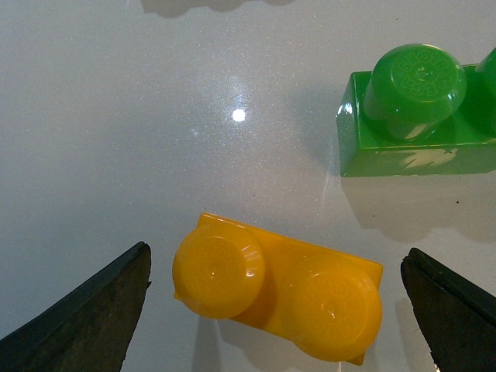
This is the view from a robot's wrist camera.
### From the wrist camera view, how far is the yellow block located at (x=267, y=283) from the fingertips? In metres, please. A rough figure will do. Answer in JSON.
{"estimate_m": 0.01}

